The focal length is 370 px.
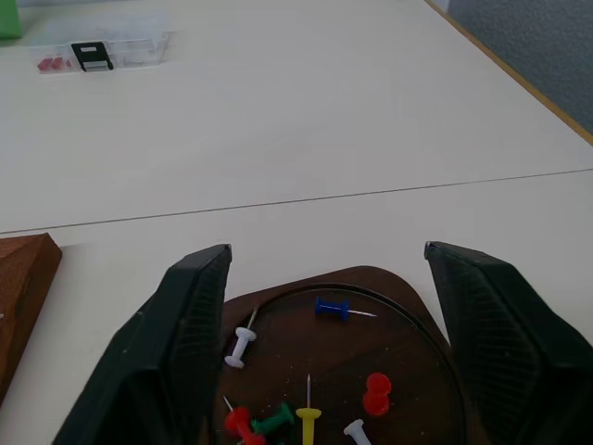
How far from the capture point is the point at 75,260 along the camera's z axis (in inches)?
7.92

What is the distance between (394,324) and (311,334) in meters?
0.040

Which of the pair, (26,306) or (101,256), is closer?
(26,306)

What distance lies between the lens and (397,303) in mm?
181

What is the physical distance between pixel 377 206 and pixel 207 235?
107mm

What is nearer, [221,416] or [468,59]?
[221,416]

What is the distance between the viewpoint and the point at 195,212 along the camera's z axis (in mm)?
227

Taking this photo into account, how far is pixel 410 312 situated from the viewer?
17.8 cm

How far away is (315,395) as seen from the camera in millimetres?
153

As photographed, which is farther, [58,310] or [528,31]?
[528,31]

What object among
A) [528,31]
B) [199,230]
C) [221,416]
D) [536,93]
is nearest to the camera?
[221,416]

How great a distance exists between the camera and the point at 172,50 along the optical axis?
39.0 cm

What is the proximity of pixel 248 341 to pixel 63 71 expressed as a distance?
351 mm

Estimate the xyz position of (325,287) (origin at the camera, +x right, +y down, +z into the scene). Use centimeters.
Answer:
(1.7, 3.4, 18.8)

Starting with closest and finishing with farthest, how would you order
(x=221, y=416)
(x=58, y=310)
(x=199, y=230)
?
(x=221, y=416) → (x=58, y=310) → (x=199, y=230)

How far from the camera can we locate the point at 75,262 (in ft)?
0.656

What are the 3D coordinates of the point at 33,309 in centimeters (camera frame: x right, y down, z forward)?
(-11.9, 4.0, 16.6)

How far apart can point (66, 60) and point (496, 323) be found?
425mm

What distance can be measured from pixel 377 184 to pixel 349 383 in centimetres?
13.2

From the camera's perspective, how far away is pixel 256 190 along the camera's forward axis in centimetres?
24.0

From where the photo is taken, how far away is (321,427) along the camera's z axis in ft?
0.472

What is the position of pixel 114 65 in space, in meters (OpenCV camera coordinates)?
(-0.178, -0.158, 0.362)

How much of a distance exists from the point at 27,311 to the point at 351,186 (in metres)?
0.189
